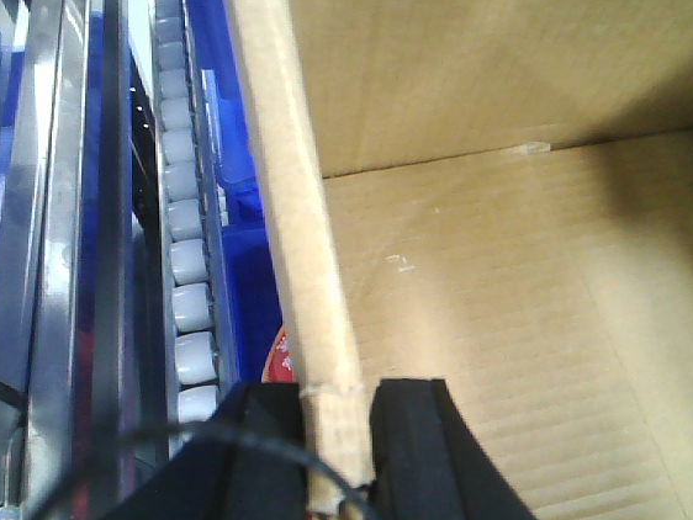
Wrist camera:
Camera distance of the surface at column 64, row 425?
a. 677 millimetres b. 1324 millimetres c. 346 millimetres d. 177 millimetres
c
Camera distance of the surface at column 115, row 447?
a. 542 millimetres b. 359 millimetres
b
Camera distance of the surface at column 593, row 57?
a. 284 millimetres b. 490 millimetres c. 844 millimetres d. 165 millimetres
a
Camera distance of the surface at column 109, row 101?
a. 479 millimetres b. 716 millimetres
a
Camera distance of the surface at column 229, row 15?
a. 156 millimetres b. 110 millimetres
b
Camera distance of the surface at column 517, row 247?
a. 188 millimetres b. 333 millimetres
b
